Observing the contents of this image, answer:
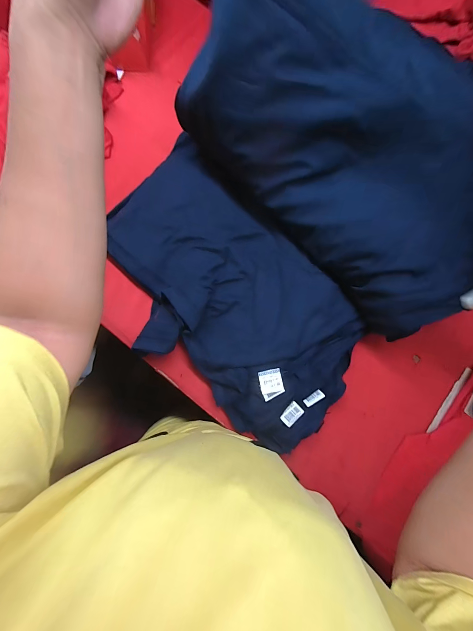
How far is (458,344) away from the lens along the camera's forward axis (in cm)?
44.8

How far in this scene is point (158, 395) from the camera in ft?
2.73

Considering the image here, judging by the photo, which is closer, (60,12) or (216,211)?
(60,12)

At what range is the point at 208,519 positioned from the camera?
7.79 inches

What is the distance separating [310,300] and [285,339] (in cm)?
7.3

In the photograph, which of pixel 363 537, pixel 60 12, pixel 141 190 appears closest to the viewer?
pixel 60 12

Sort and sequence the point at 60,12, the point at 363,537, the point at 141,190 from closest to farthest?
the point at 60,12 < the point at 363,537 < the point at 141,190

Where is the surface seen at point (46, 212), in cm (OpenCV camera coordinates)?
(-13.4, -7.2, 18.0)

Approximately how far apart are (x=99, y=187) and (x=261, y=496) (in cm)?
29.7

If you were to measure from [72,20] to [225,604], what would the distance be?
37.0 centimetres

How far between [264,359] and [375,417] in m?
0.22

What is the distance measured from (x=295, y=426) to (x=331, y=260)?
250 millimetres

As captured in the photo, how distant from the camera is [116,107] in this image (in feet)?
1.73

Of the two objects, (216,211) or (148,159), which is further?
(148,159)

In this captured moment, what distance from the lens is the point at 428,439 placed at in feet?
1.35

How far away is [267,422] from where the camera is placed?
392mm

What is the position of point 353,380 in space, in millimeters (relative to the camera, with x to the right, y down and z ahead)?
(201, 111, 444)

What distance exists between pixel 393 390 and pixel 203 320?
13.48 inches

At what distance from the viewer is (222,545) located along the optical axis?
18.4cm

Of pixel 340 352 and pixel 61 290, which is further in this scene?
pixel 340 352

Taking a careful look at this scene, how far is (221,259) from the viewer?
43.2cm

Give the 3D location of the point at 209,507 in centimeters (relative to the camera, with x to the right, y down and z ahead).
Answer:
(-2.1, 15.1, 20.6)

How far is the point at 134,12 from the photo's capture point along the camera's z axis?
0.19 metres
